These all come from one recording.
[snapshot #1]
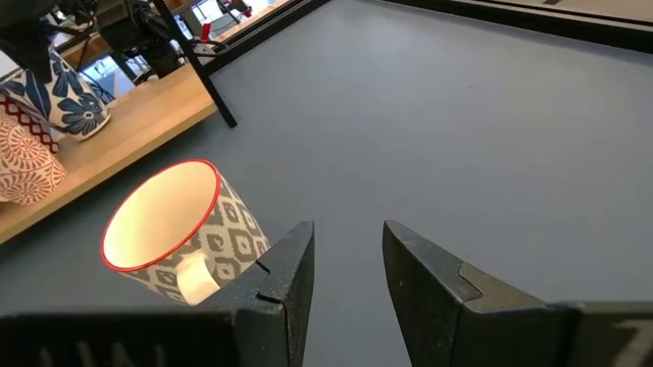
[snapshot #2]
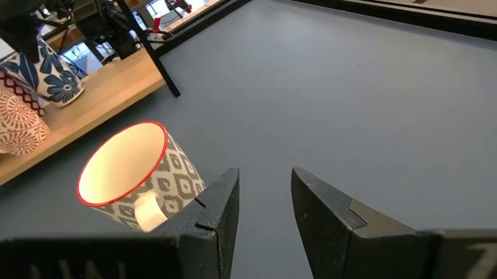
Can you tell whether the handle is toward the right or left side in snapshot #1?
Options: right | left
left
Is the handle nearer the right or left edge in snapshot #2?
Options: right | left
left
